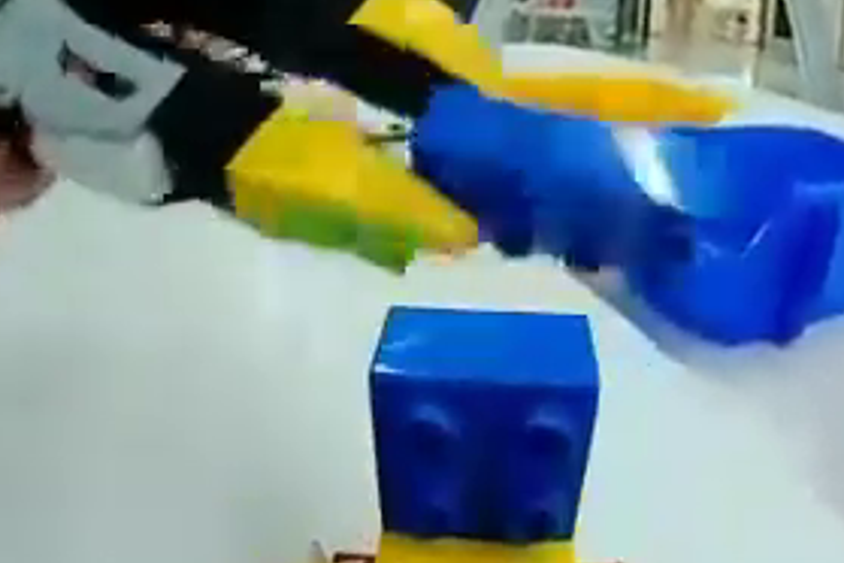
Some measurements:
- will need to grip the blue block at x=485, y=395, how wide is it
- 3.1 centimeters
